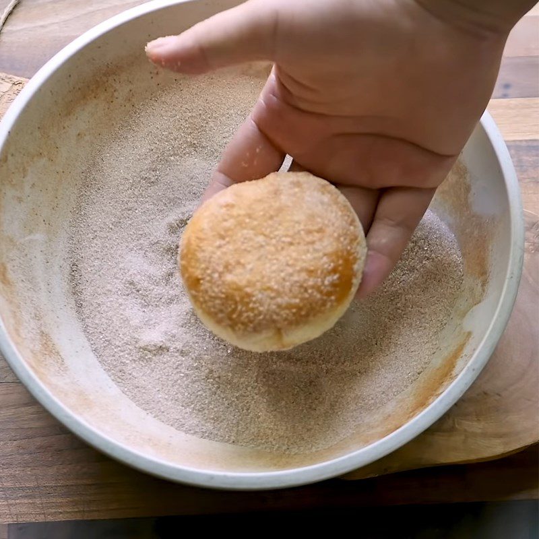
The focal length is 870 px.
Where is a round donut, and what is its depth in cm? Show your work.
Location: (273, 261)
Edges: (193, 306), (355, 213)
Size in the image = √((355 − 193)² + (306 − 213)²) = 187 px
True size ≈ 7.5 cm
Depth = focal length × true size ÷ size in the image = 870 × 7.5 ÷ 187 = 34.9 cm
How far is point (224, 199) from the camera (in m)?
0.358
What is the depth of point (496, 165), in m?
0.376
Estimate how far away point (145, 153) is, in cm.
43.4
